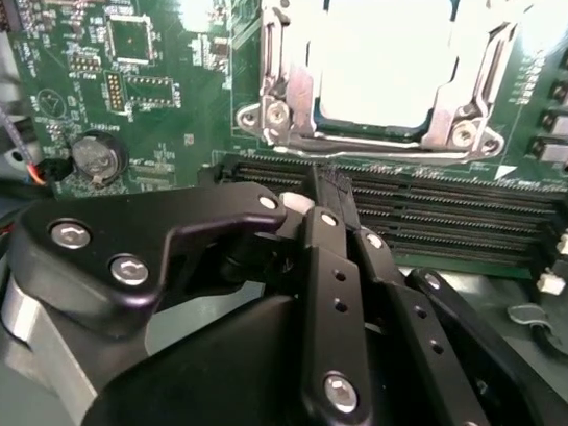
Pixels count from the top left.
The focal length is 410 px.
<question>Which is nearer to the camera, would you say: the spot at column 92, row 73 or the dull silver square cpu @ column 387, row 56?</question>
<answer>The dull silver square cpu @ column 387, row 56 is nearer the lens.</answer>
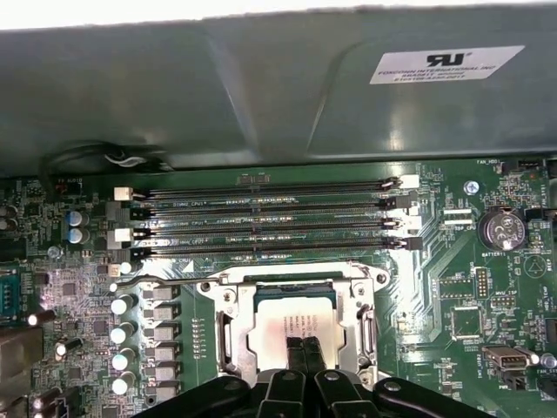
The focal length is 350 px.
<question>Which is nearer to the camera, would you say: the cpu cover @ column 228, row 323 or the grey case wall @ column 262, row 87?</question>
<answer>The grey case wall is nearer the lens.</answer>
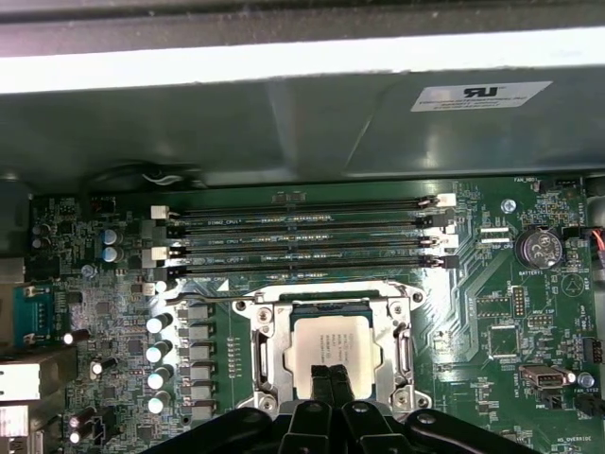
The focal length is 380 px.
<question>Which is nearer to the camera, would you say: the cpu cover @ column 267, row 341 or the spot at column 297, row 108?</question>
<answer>The spot at column 297, row 108 is nearer the lens.</answer>
